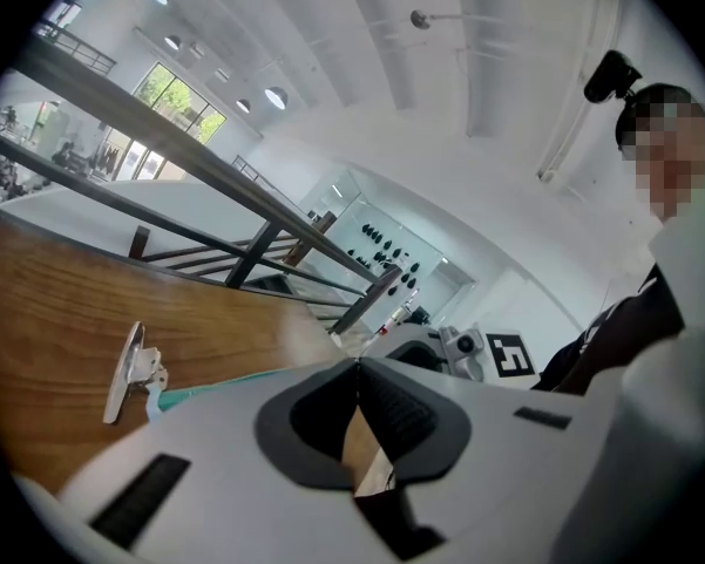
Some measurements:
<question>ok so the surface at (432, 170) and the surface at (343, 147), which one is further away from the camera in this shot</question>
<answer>the surface at (343, 147)</answer>
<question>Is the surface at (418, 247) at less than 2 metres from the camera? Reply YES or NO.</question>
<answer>NO</answer>
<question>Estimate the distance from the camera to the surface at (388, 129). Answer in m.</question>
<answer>around 2.46 metres</answer>
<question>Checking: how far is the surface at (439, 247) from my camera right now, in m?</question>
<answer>around 3.71 metres</answer>
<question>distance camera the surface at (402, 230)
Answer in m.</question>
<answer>around 4.17 metres</answer>
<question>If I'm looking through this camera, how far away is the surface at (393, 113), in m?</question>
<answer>around 2.49 metres</answer>
